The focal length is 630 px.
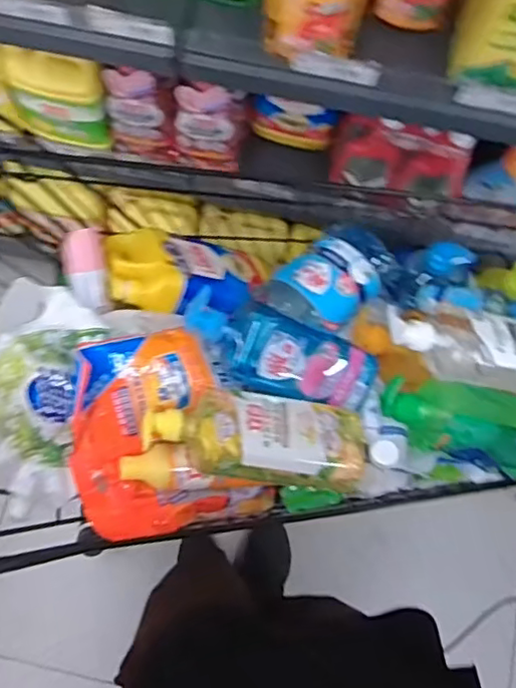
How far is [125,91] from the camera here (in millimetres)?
973

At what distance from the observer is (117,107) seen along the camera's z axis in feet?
3.336

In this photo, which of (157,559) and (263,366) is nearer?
(263,366)

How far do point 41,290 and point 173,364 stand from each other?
0.186m

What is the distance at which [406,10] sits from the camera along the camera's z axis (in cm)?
81.0

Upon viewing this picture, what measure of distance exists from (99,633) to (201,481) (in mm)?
1051

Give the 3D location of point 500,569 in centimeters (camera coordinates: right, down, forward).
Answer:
(60.5, 56.5, 158.9)

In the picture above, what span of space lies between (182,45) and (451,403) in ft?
1.886

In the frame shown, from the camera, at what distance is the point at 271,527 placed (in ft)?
4.693

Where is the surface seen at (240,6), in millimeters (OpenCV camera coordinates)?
(-25, -451, 865)

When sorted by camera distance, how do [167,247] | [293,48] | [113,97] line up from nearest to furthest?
[293,48] → [167,247] → [113,97]

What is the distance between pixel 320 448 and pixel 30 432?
1.069ft

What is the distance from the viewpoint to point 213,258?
3.053ft

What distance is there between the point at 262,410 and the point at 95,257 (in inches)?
12.63

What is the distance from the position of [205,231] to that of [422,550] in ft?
3.242

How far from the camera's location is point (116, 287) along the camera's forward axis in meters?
0.838

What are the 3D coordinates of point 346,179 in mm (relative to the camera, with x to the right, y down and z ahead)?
(152, -284, 1114)

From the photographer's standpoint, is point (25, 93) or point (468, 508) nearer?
point (25, 93)

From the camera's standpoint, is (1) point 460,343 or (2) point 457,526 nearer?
(1) point 460,343

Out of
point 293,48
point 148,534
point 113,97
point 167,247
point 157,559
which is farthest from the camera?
point 157,559

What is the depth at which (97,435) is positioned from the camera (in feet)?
2.339

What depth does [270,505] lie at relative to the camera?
0.868 metres

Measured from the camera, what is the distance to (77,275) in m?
0.840
